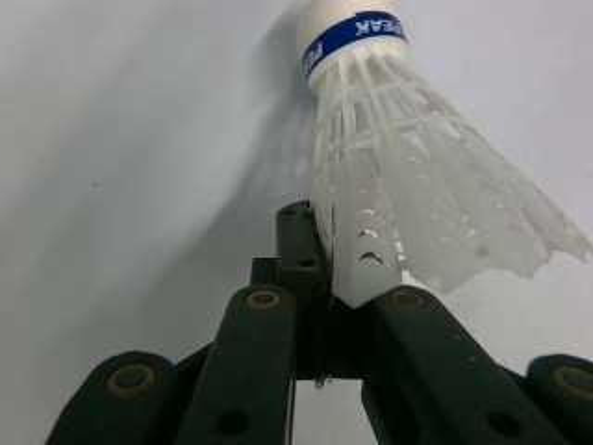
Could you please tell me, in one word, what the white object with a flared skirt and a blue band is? Shuttlecock
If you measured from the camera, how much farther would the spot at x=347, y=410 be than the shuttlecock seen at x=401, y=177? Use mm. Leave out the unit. 43
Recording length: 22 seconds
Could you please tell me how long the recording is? The recording is 22 seconds long.
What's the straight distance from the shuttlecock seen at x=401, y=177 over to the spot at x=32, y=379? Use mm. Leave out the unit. 107
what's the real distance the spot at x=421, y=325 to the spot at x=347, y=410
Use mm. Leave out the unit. 63
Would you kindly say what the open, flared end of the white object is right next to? The flared end is right next to the black gripper.
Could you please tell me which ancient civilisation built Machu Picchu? Machu Picchu was built by the Inca civilisation.
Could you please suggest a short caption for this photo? Robot gripper reaching a shuttlecock
